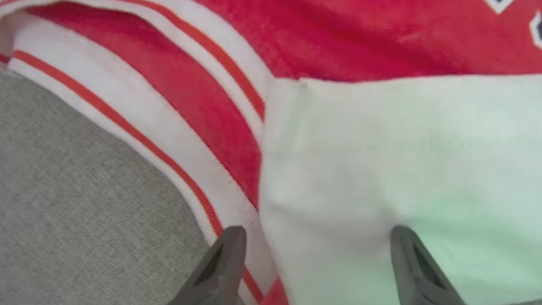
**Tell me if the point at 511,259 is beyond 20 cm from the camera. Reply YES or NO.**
NO

